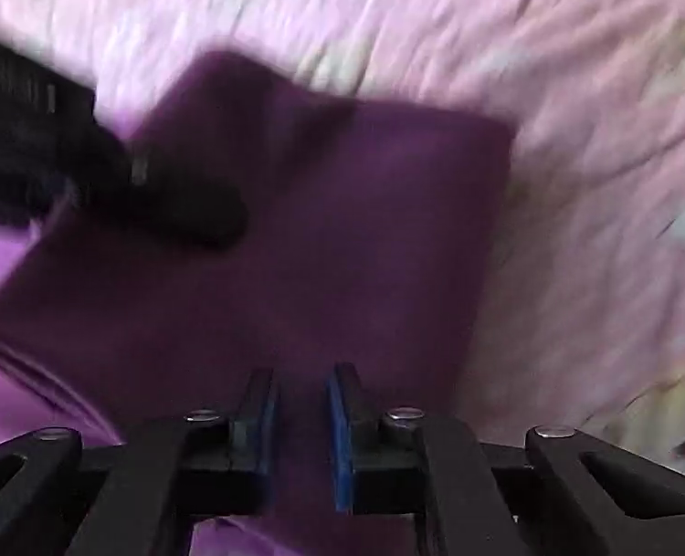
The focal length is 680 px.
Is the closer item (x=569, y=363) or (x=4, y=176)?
(x=4, y=176)

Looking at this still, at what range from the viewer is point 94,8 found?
52.3cm

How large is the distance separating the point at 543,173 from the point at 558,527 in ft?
0.733

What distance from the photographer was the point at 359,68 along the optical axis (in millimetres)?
361

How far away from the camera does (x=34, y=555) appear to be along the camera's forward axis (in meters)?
0.070

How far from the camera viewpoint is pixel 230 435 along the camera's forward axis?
0.325ft

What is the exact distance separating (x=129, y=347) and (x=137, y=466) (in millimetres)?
72

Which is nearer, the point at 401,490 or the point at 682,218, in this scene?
the point at 401,490

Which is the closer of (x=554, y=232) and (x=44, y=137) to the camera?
(x=44, y=137)

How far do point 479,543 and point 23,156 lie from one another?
14.3 cm

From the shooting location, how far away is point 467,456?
0.285 ft

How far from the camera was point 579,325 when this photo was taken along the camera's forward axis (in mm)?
231

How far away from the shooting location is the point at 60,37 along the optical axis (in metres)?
0.503

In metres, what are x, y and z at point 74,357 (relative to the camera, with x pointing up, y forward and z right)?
(-0.018, 0.143, -0.060)

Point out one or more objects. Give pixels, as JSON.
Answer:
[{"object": "garment", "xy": [343, 224]}]

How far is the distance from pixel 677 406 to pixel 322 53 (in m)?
0.278

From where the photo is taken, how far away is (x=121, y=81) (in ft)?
1.386

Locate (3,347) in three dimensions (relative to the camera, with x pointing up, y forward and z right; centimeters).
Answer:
(-1.6, 14.1, -7.7)
